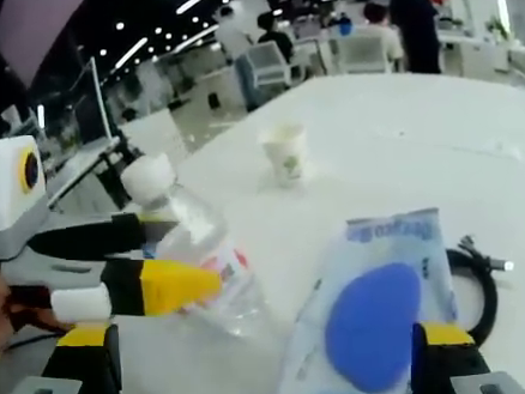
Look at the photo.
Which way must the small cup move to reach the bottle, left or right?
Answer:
Left.
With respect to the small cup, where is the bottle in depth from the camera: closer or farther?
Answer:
Closer.
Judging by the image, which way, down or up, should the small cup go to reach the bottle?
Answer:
Down.
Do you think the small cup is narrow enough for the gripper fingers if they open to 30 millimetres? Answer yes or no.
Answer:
No.
